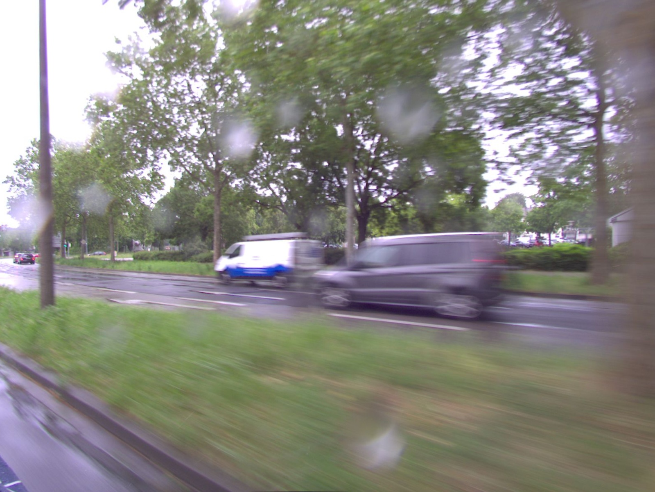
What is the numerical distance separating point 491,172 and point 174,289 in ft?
47.9

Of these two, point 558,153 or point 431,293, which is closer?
point 431,293

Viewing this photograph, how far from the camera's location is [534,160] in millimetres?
21376

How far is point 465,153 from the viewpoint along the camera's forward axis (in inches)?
811

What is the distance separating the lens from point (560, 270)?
7.71 m

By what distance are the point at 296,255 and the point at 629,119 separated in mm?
13055

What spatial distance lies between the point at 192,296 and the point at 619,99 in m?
12.8

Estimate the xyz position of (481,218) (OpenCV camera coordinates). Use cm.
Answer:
(916, -158, 2500)

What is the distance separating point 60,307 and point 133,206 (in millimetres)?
34294

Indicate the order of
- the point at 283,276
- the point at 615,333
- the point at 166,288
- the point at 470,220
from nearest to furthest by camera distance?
the point at 615,333 → the point at 283,276 → the point at 166,288 → the point at 470,220

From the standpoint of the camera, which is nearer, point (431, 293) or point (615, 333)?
point (615, 333)

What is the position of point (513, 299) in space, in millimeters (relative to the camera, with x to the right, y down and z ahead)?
(3522, 992, 7985)

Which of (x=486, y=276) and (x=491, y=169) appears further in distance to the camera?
(x=491, y=169)

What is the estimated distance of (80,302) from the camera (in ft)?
29.9

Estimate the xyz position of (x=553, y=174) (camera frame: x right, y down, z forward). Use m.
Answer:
(10.04, -3.09, 18.86)

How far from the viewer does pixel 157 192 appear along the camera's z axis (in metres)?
45.3

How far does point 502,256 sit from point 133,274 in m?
29.3

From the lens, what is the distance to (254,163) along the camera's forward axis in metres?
23.3

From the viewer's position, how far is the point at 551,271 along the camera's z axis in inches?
302

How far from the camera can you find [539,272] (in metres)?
7.72

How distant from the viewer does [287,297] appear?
13280mm

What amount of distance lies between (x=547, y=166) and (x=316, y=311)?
45.5 ft

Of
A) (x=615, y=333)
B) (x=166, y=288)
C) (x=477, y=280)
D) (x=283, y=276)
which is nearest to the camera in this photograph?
(x=615, y=333)
